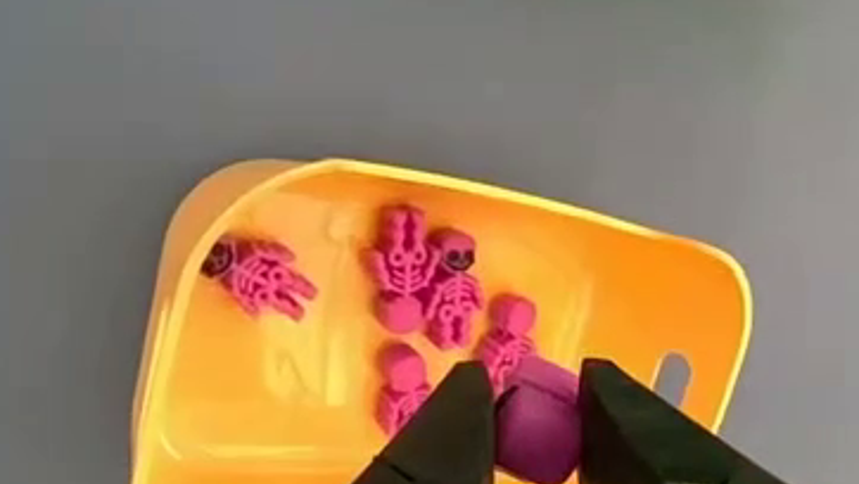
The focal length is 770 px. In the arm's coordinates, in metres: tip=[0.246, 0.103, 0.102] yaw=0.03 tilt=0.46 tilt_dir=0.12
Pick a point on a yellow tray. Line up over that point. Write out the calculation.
Yellow tray: at (217, 449)
Where the gripper would land: (318, 235)
Error right in the picture ≈ -0.031 m
Error up in the picture ≈ -0.055 m
Picture right, in the arm's axes = (cos(yaw), sin(yaw)) = (cos(0.03), sin(0.03)) = (1.000, 0.030)
Picture up, in the arm's axes = (-sin(yaw), cos(yaw)) = (-0.030, 1.000)
Move = error right × picture right + error up × picture up = -0.031 × (1.000, 0.030) + (-0.055) × (-0.030, 1.000) = (-0.029, -0.056) m
Target = tip + move = (0.246, 0.103) + (-0.029, -0.056) = (0.217, 0.047) m
Distance to move = √((-0.029)² + (-0.056)²) = 0.063 m
Lined up before moving (within 0.02 m)? 0.063 ≥ 0.02, so no
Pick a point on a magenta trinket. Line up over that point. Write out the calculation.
Magenta trinket: at (535, 428)
Where the gripper would land: (318, 235)
Error right in the picture ≈ -0.007 m (measured in the arm's xy plane; from this camera angle, the point appears right of the landing spot)
Error up in the picture ≈ 0.004 m
Picture right, in the arm's axes = (cos(yaw), sin(yaw)) = (cos(0.03), sin(0.03)) = (1.000, 0.030)
Picture up, in the arm's axes = (-sin(yaw), cos(yaw)) = (-0.030, 1.000)
Move = error right × picture right + error up × picture up = -0.007 × (1.000, 0.030) + 0.004 × (-0.030, 1.000) = (-0.007, 0.004) m
Target = tip + move = (0.246, 0.103) + (-0.007, 0.004) = (0.239, 0.107) m
Distance to move = √((-0.007)² + 0.004²) = 0.008 m
Lined up before moving (within 0.02 m)? 0.008 < 0.02, so yes
